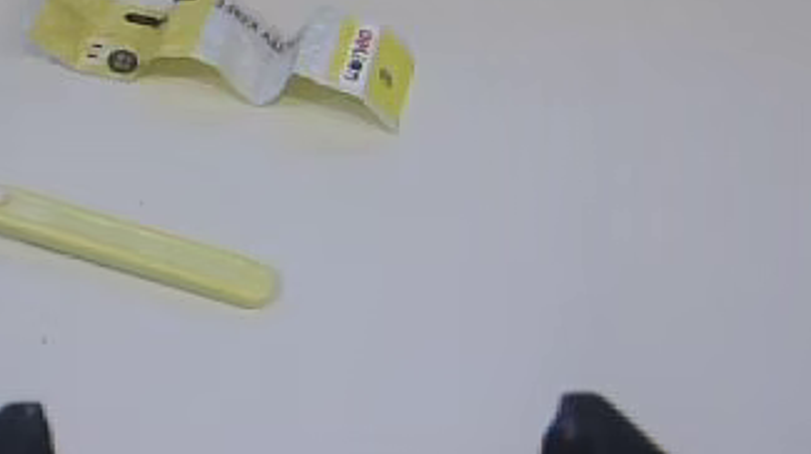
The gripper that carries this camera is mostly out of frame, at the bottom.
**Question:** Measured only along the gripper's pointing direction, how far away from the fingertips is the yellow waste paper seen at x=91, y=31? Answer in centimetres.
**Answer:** I'd say 34.1 centimetres.

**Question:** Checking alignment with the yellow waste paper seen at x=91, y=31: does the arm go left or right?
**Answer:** From what I can see, left.

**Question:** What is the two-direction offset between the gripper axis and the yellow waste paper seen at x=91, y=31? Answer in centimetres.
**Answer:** It's 6.9 centimetres left and 6.6 centimetres down.

